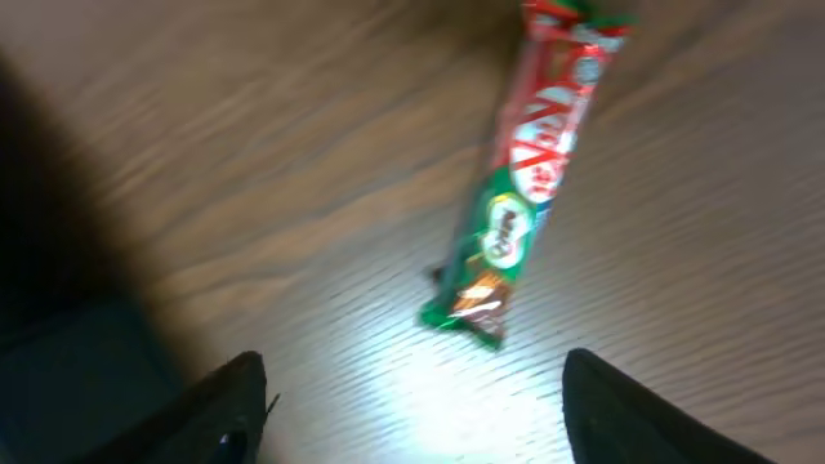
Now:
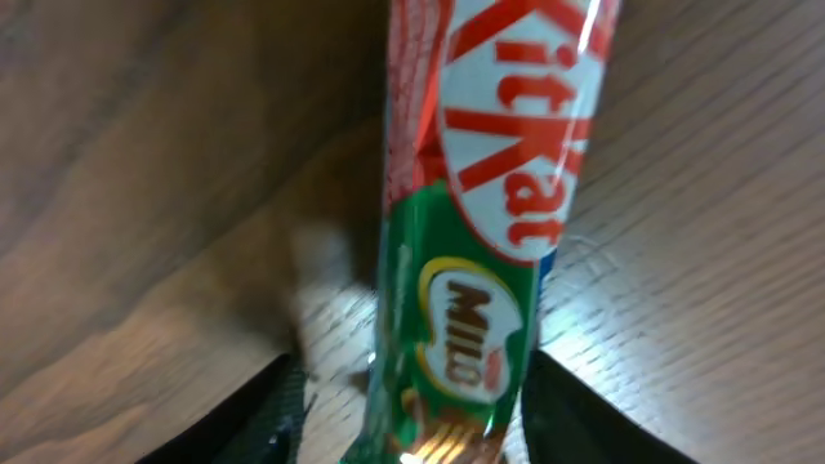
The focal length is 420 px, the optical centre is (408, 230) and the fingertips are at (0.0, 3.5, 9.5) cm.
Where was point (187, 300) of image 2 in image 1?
[372, 209]
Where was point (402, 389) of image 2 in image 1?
[466, 257]
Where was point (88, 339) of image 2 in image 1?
[307, 221]
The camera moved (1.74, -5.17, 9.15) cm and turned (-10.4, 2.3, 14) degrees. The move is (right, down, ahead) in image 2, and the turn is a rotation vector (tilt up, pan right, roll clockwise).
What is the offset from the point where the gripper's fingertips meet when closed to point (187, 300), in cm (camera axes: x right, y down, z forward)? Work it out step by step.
Same point in image 1: (372, 209)
Lens distortion: small
Corrected for the turn = (372, 209) rotated by (10.4, -2.3, -14) degrees = (340, 143)
Disparity in y = 143 - 300 = -157 px
Pixels from centre = 143 - 230 = -87 px
Depth = (focal length * move down - pixels from centre * move ahead) / disparity = (420 * (-5.17) - (-87) * 9.15) / (-157) = (-2171.4 - (-796.05)) / (-157) = -1375.35 / (-157) = 8.8 cm
Right of the camera = (x - centre x) * depth / focal length = (187 - 408) * 8.8 / 420 = -4.6 cm
Down from the camera = (y - centre y) * depth / focal length = (300 - 230) * 8.8 / 420 = 1.5 cm
Offset = (right, down, depth) - fingertips = (-4.6, 1.5, 8.8) - (0.0, 3.5, 9.5) = (-4.6, -2.0, -0.7) cm
Between the fingers? no
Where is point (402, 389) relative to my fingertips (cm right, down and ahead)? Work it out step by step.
Same point in image 1: (466, 257)
Lens distortion: small
Corrected for the turn = (466, 257) rotated by (10.4, -2.3, -14) degrees = (445, 168)
Disparity in y = 168 - 389 = -221 px
Pixels from centre = 168 - 230 = -62 px
Depth = (focal length * move down - pixels from centre * move ahead) / disparity = (420 * (-5.17) - (-62) * 9.15) / (-221) = (-2171.4 - (-567.3)) / (-221) = -1604.1 / (-221) = 7.3 cm
Right of the camera = (x - centre x) * depth / focal length = (402 - 408) * 7.3 / 420 = -0.1 cm
Down from the camera = (y - centre y) * depth / focal length = (389 - 230) * 7.3 / 420 = 2.8 cm
Offset = (right, down, depth) - fingertips = (-0.1, 2.8, 7.3) - (0.0, 3.5, 9.5) = (-0.1, -0.7, -2.2) cm
Between the fingers? maybe
